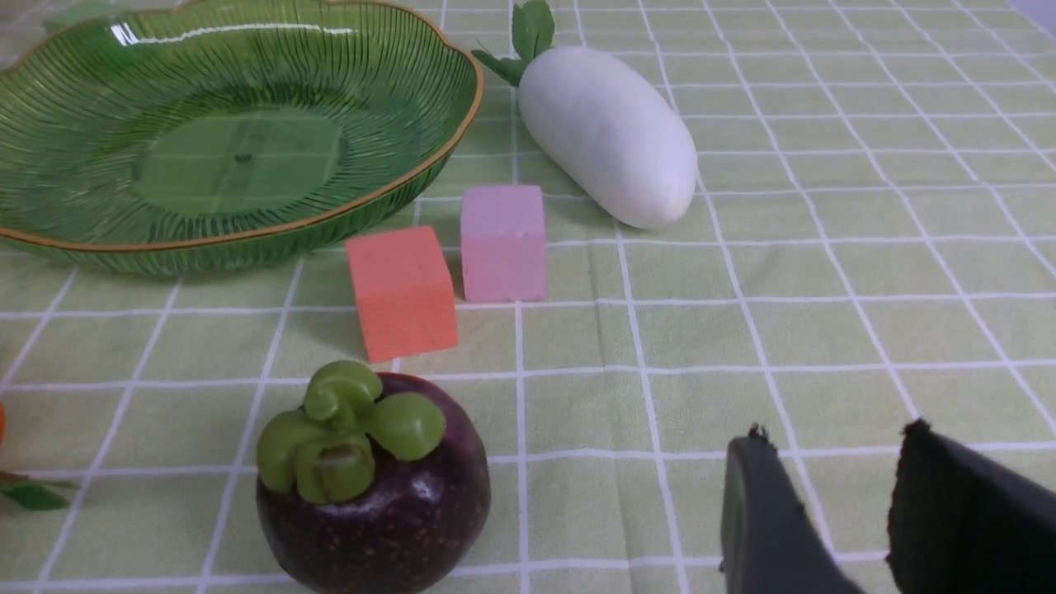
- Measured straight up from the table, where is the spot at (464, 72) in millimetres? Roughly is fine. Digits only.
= 37
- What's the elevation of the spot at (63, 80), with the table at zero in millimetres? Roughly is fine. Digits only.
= 26
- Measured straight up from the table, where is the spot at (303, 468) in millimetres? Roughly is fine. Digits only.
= 58
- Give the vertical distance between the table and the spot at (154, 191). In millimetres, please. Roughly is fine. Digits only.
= 0
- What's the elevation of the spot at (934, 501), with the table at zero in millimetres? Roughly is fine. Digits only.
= 127
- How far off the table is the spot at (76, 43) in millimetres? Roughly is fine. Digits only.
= 36
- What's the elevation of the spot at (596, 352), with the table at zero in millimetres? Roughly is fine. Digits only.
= 0
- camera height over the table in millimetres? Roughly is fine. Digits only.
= 216
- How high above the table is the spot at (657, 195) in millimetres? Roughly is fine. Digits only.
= 29
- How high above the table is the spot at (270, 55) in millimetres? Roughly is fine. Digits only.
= 17
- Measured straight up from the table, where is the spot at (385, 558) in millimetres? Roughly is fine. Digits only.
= 35
